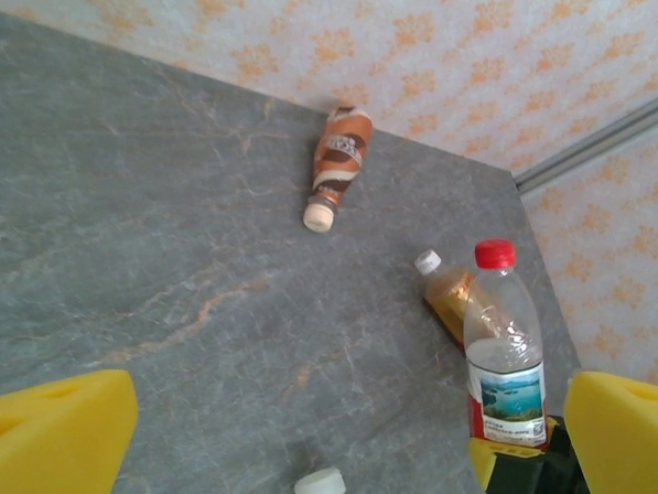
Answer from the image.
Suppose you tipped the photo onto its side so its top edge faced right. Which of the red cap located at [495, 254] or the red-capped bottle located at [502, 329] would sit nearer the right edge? the red cap
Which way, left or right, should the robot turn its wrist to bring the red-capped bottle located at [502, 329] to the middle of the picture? right
